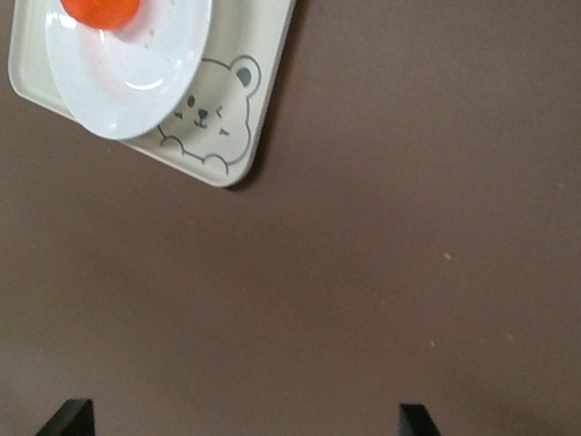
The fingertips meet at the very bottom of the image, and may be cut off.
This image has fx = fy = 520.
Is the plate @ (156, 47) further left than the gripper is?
yes
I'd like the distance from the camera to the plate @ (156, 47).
approx. 48.2 centimetres
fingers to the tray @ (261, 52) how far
approx. 32.6 centimetres
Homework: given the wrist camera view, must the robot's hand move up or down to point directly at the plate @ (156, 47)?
up
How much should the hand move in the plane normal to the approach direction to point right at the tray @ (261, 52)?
0.5 centimetres to the left / 17.1 centimetres up
